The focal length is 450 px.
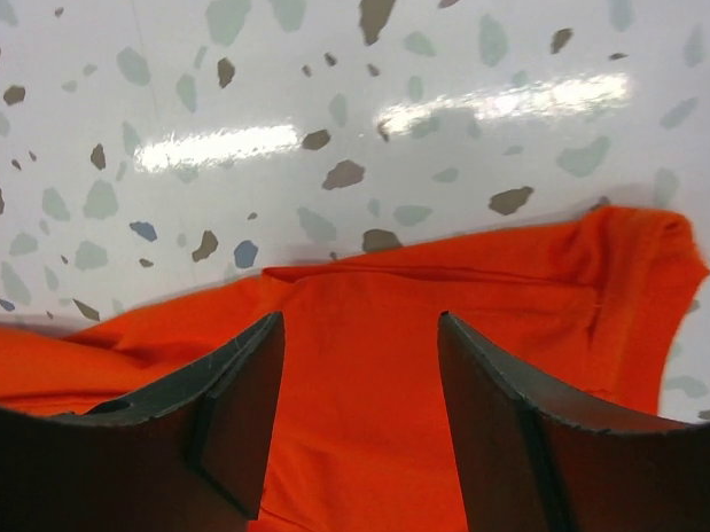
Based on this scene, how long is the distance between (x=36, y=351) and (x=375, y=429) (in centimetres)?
19.5

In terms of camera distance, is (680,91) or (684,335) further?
(684,335)

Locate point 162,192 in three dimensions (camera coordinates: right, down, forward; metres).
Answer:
(-0.098, -0.038, 0.231)

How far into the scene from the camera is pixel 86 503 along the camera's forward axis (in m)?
0.05

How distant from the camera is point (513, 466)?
0.247ft

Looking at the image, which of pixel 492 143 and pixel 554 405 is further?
pixel 492 143

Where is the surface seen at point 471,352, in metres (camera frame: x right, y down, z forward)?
(0.028, 0.020, 0.106)

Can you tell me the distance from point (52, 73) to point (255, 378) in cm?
20.8

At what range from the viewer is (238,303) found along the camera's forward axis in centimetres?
23.1

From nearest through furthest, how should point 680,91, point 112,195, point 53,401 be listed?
point 680,91, point 112,195, point 53,401

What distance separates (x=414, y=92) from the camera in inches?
7.74

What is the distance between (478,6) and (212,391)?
0.18 m

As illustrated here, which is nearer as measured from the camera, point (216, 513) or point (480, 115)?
point (216, 513)

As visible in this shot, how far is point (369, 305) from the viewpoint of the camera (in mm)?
220

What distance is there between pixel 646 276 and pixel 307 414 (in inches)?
6.73

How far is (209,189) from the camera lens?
8.89 inches

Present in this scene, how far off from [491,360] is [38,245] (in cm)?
26.0

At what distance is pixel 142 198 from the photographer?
23.4 cm

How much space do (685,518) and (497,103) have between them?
0.592ft

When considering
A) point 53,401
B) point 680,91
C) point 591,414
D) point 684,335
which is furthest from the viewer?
point 53,401

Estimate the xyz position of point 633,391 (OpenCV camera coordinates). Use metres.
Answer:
(0.133, 0.060, 0.210)

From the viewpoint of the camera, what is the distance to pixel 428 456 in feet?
0.77

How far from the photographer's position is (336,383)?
231 millimetres
